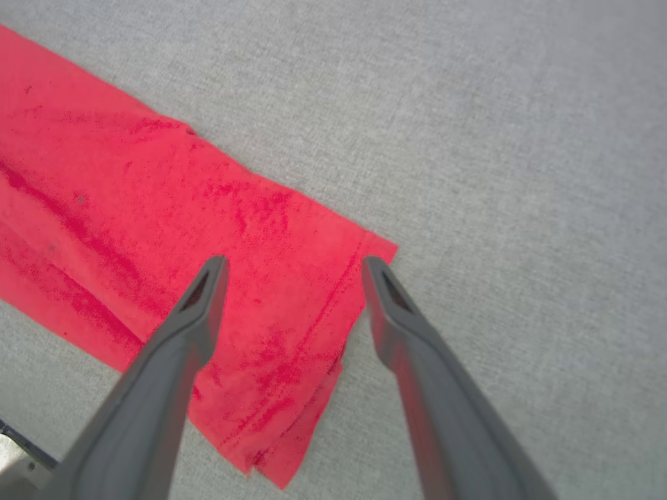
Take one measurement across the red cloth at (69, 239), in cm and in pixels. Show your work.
Physical span ≈ 14.2 cm
Edge pixels: (27, 313), (146, 107)
Span in the image = √((146 - 27)² + (313 - 107)²) = 238 px
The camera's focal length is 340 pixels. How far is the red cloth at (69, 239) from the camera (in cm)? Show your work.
Distance = focal length × physical span / span in the image = 340 × 14.2 / 238 = 20.3 cm
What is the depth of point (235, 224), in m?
0.19
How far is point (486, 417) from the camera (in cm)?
6.0
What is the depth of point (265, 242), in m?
0.18
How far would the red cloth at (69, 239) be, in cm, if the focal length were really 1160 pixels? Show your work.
Distance = focal length × physical span / span in the image = 1160 × 14.2 / 238 = 69.2 cm
